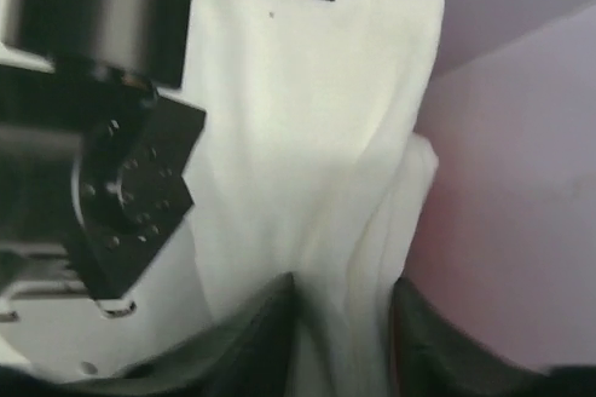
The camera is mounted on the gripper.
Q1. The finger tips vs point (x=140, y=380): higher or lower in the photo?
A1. higher

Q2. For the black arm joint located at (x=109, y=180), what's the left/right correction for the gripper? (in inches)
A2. left 2.1in

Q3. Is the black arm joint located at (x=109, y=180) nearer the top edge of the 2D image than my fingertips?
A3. yes

